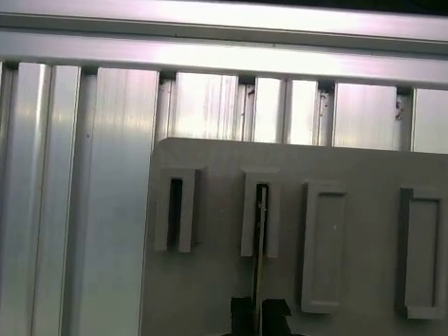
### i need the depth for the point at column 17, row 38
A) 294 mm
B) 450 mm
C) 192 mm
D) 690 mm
C

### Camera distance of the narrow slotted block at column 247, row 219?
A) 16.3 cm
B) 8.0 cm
A

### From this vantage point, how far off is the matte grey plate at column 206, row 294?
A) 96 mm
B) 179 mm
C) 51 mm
B

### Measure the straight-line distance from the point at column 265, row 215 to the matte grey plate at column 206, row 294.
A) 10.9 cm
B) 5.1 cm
B

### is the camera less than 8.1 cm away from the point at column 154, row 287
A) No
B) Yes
A

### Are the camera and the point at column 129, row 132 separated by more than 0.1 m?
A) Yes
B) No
A

